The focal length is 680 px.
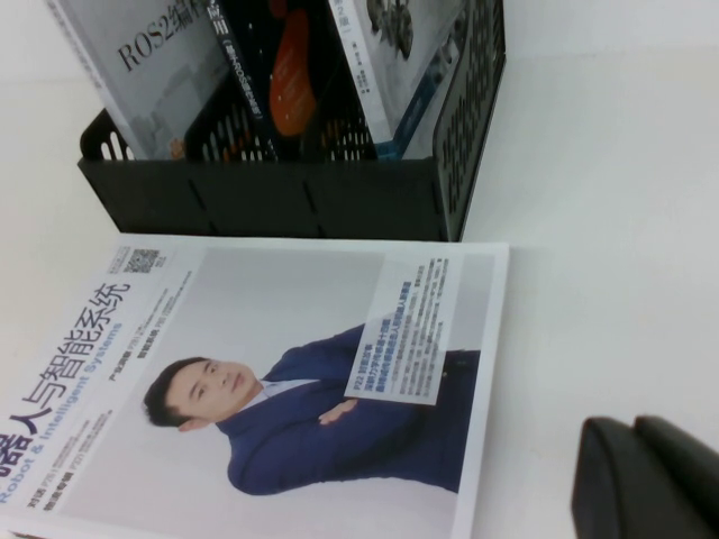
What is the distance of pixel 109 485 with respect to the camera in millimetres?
362

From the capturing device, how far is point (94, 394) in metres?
0.408

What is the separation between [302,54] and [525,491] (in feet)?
1.133

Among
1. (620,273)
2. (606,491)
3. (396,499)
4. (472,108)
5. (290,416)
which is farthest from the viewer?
(472,108)

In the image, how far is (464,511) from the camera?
0.316 m

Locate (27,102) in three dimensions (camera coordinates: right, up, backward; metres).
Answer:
(-0.329, 0.182, -0.687)

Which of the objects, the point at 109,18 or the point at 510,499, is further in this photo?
the point at 109,18

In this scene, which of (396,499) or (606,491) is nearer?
(606,491)

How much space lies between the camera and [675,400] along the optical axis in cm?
35.2

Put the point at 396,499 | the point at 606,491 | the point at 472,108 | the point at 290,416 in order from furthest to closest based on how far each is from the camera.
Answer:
1. the point at 472,108
2. the point at 290,416
3. the point at 396,499
4. the point at 606,491

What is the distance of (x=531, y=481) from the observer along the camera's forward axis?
1.109 feet

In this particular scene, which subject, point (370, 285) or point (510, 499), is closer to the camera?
point (510, 499)

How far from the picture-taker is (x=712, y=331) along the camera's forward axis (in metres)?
0.375

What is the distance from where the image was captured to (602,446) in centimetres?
10.4

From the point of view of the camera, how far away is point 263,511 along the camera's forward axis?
1.100ft

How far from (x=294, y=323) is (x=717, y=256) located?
256 mm

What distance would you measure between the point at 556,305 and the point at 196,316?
0.224 meters

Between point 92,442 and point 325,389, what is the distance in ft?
0.438

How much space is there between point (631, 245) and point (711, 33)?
0.781 feet

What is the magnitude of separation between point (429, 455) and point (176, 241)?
0.250m

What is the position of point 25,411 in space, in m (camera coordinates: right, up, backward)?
(-0.198, -0.076, -0.410)

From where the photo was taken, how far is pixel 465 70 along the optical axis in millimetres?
443

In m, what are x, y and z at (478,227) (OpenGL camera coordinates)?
(0.083, 0.039, -0.468)
